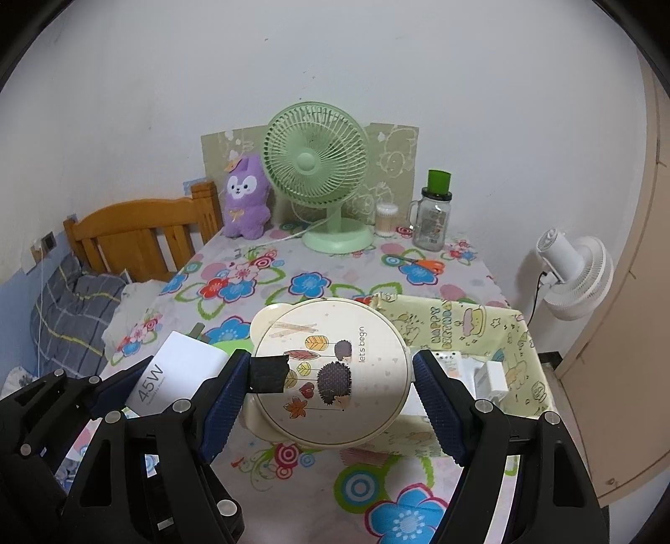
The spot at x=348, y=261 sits 539 millimetres from the camera.
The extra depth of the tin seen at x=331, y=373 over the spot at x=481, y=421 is 45 millimetres.
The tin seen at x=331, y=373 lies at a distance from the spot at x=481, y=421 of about 65 millimetres.
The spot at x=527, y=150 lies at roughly 505 millimetres from the camera.
